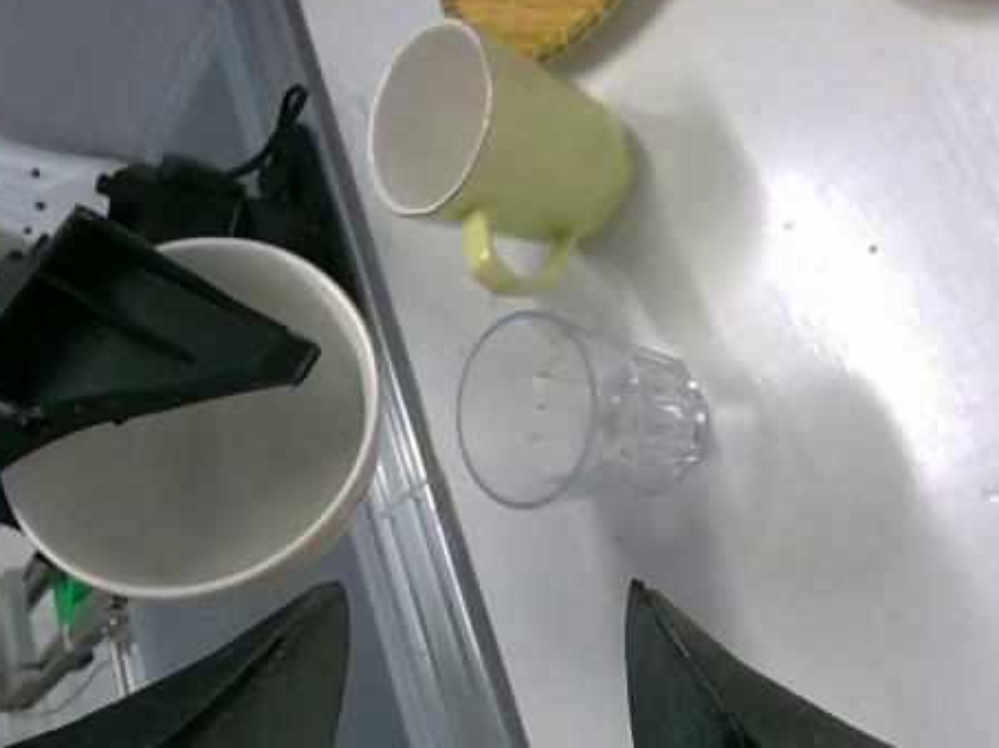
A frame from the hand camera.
Relative to my fingers, the woven plate at x=538, y=16 is on my right.
The pale yellow-green mug at x=489, y=148 is located 0.26 m from the end effector's fingertips.
Moving straight along its axis, the tool tip reaches the level of the woven plate at x=538, y=16 after 0.41 m.
